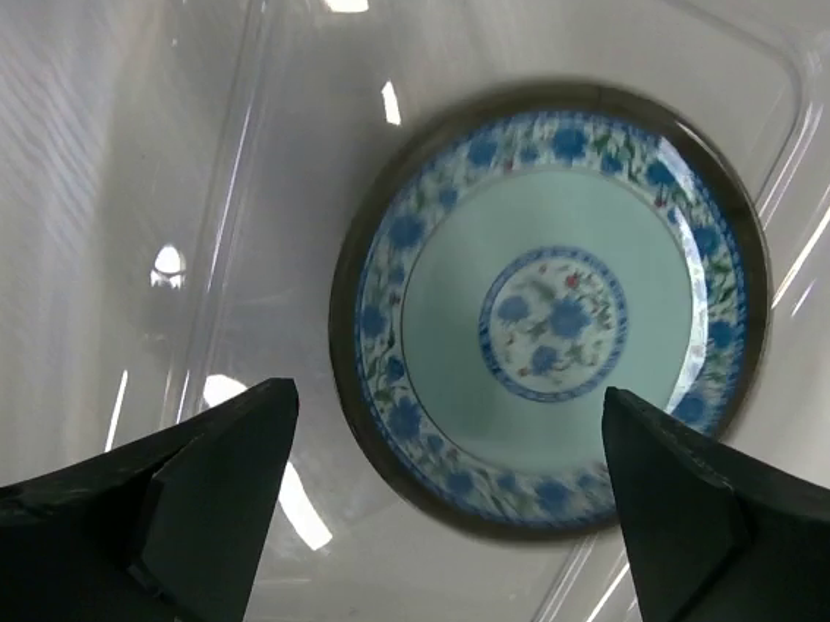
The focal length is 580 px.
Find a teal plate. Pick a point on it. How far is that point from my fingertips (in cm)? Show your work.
Where the fingertips would meet: at (445, 397), depth ~ 14.9 cm
Teal plate: at (549, 312), depth ~ 19.8 cm
Ahead = object depth - fingertip depth = 19.8 - 14.9 = 4.9 cm
Right of the fingertips ~ 3.4 cm
Down from the fingertips ~ -2.4 cm
Straight-line distance = sqrt(ahead**2 + right**2 + down**2) = sqrt(4.9**2 + 3.4**2 + (-2.4)**2) = 6.4 cm
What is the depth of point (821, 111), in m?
0.206
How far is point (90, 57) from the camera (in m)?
0.155
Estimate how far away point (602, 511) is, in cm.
20.0
